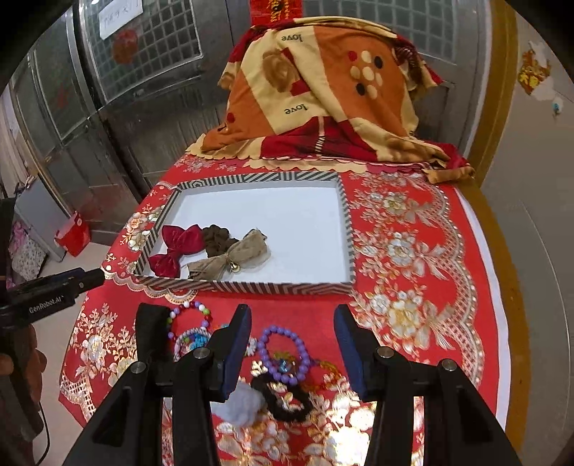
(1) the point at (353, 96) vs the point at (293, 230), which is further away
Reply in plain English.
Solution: The point at (353, 96) is further.
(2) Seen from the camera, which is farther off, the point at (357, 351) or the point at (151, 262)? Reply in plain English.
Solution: My answer is the point at (151, 262).
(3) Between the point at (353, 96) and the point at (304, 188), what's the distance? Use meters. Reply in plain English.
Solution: 0.303 metres or so.
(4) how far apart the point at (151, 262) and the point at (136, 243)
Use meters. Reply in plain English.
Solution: Looks like 0.118 metres.
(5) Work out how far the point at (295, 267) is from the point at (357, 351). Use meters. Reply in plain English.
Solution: Just about 0.234 metres.
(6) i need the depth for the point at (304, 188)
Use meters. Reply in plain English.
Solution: Estimated at 0.407 metres.
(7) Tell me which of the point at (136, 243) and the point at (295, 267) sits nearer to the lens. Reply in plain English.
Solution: The point at (295, 267), it seems.
